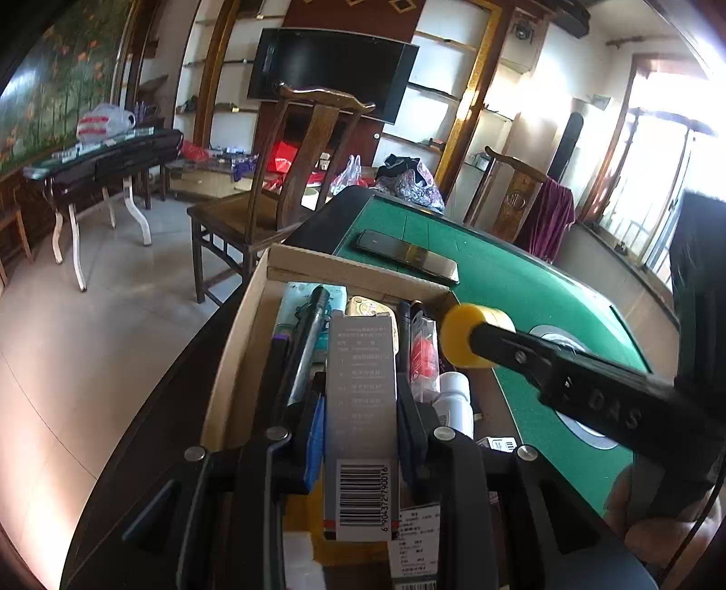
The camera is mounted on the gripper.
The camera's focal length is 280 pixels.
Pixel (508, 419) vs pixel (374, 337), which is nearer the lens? Pixel (374, 337).
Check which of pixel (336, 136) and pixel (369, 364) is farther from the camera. Pixel (336, 136).
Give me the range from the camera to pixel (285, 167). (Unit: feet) 6.0 feet.
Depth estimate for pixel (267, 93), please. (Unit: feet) 5.4 feet.
